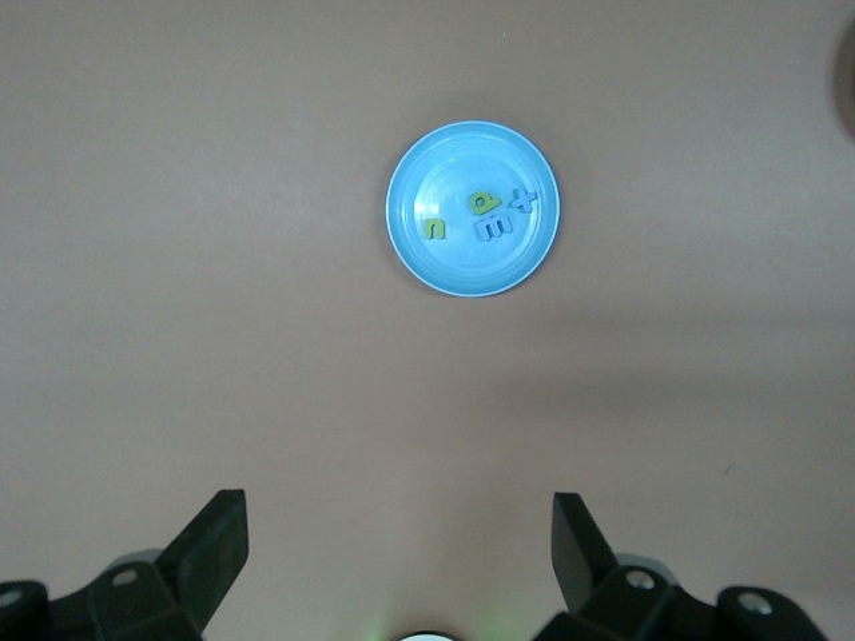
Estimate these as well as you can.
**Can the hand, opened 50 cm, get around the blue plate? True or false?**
true

